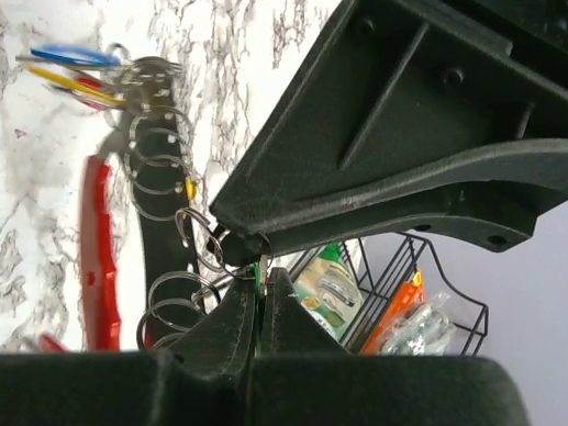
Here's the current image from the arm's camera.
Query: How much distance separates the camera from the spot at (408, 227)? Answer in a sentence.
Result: From the lens, the spot at (408, 227) is about 16.4 cm away.
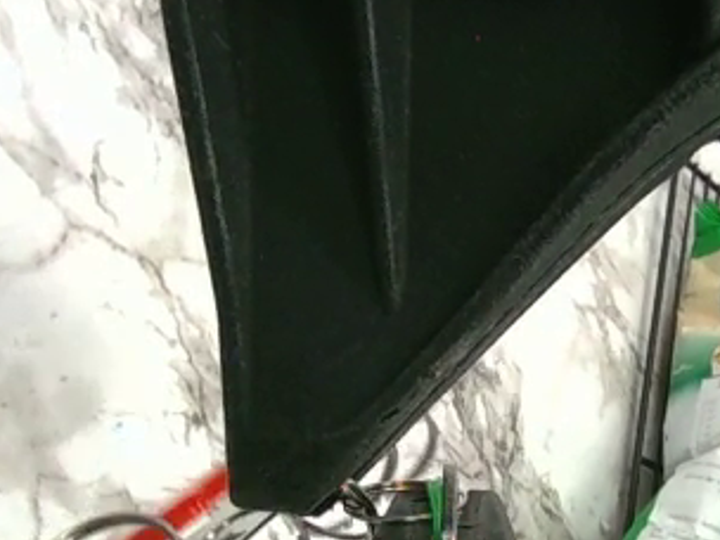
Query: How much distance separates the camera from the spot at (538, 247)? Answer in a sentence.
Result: From the lens, the spot at (538, 247) is about 10.7 cm away.
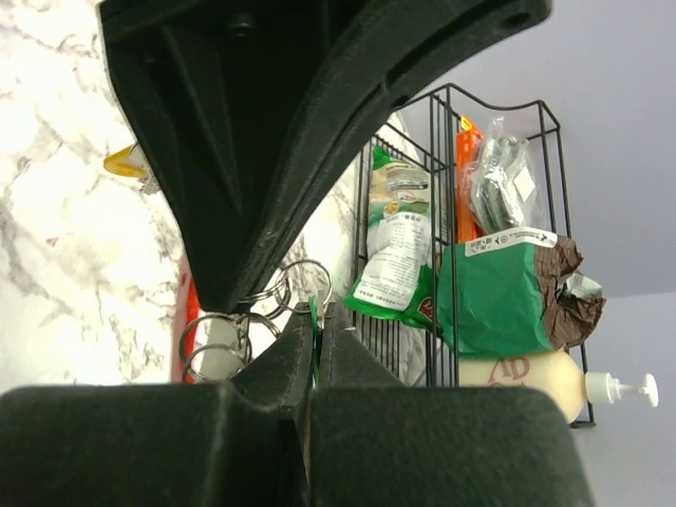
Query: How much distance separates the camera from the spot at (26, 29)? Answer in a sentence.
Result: From the lens, the spot at (26, 29) is about 36.8 cm away.
